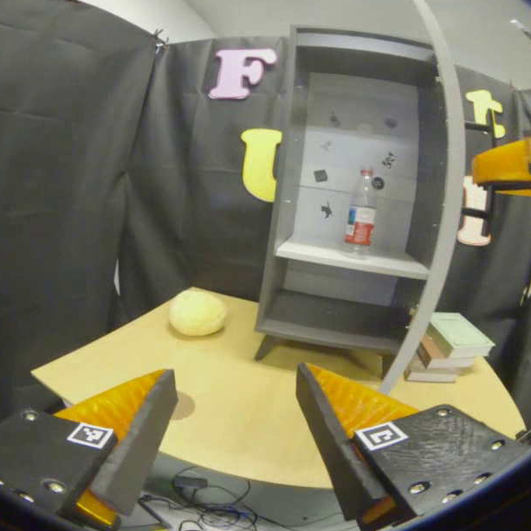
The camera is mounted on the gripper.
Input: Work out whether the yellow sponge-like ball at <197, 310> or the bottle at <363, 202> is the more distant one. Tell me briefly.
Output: The yellow sponge-like ball, it's more distant.
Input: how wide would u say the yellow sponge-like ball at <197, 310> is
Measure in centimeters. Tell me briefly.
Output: About 16.7 centimeters.
